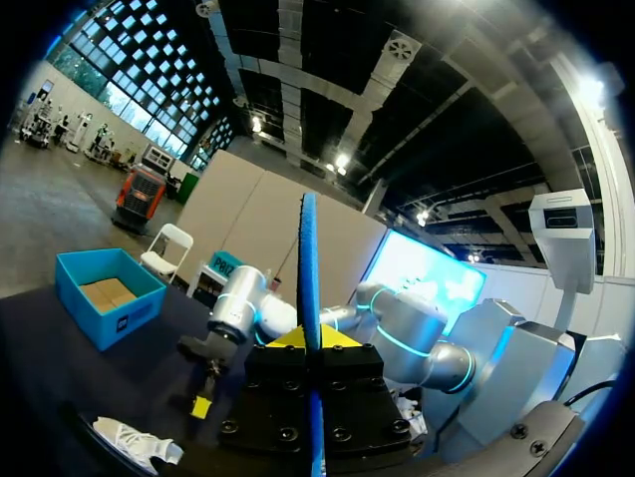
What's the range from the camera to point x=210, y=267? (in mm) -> Its depth is about 1678 millimetres.
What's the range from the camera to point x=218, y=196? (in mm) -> Its depth is about 2370 millimetres.
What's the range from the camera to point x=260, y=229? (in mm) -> Its depth is about 2321 millimetres.
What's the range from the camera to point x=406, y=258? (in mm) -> Its depth is about 1818 millimetres.
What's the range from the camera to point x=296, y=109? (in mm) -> Its depth is about 5381 millimetres.
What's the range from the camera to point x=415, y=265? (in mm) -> Its depth is about 1757 millimetres.
